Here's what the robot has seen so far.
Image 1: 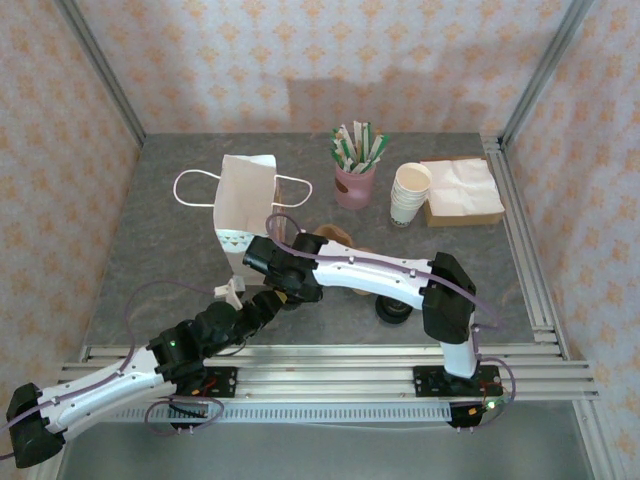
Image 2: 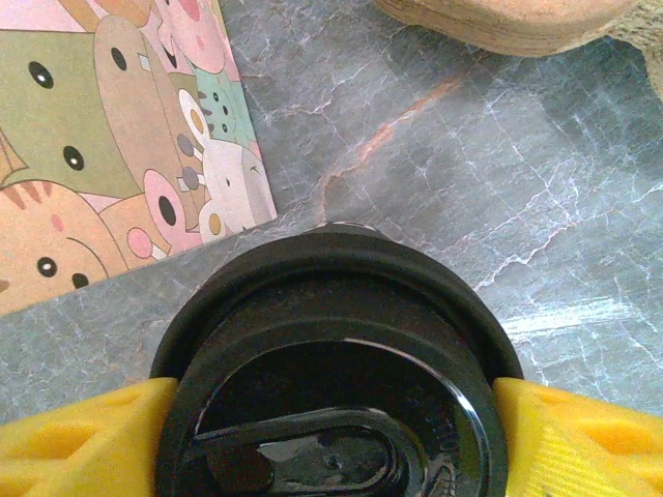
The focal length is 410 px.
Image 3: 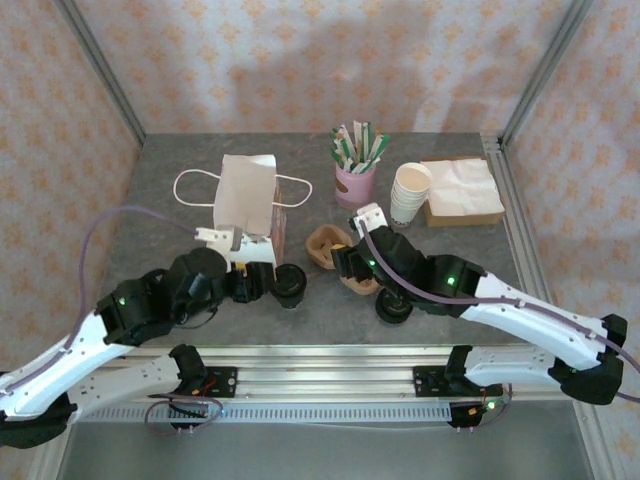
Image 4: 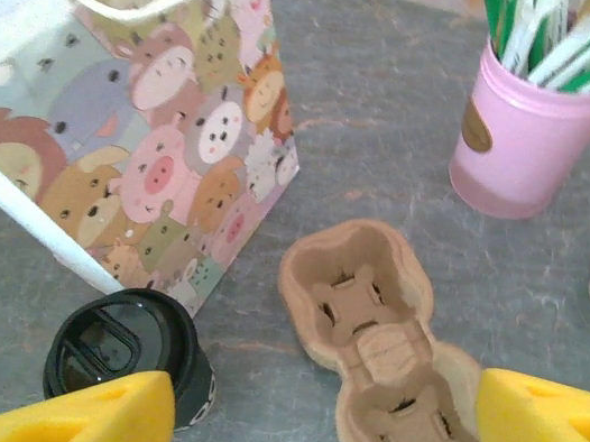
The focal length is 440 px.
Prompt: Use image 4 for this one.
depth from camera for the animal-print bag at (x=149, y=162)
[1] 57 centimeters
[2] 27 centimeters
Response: [2]

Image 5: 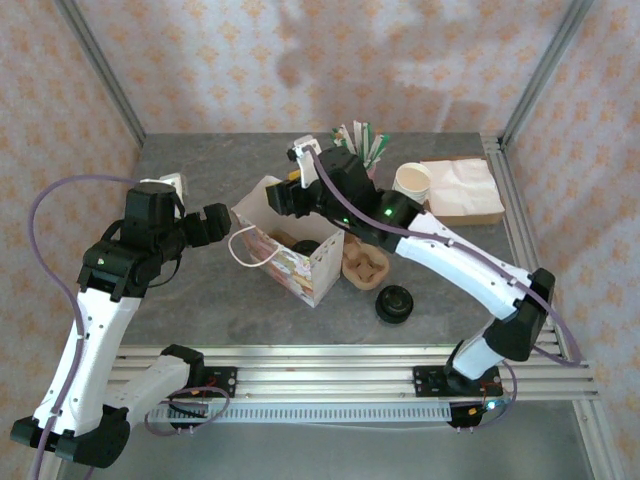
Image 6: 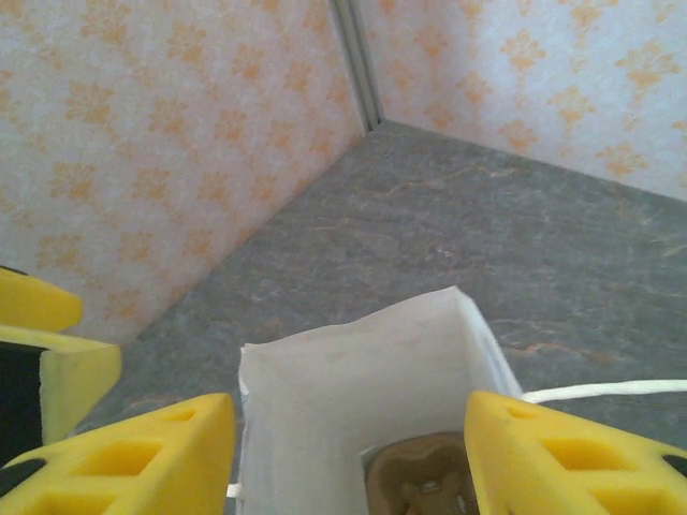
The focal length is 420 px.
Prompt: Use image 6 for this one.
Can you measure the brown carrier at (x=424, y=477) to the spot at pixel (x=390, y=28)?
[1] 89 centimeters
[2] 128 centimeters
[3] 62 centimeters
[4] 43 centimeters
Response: [3]

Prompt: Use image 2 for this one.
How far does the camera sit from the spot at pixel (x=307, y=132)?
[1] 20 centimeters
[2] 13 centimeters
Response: [1]

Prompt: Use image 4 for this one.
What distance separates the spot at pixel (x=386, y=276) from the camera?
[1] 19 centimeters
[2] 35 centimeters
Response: [2]

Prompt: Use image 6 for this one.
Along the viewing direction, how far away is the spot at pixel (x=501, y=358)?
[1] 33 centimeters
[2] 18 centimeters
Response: [2]

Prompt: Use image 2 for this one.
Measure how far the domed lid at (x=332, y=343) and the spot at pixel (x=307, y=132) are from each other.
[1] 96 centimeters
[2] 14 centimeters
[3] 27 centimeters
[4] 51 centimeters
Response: [2]

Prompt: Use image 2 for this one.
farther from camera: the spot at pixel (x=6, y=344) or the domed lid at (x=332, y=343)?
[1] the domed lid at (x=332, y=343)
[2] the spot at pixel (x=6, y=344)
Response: [2]

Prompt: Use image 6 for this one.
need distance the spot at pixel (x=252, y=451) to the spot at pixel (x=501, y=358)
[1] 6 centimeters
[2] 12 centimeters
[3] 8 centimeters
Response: [2]

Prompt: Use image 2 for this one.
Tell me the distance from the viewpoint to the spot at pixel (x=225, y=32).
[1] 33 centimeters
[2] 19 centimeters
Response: [2]

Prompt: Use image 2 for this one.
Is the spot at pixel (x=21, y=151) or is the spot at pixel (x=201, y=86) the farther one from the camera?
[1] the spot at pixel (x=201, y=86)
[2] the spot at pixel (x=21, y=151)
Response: [1]

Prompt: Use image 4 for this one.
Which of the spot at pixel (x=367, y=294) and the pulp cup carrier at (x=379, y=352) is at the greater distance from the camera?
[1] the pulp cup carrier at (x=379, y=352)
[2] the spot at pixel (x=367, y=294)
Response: [2]

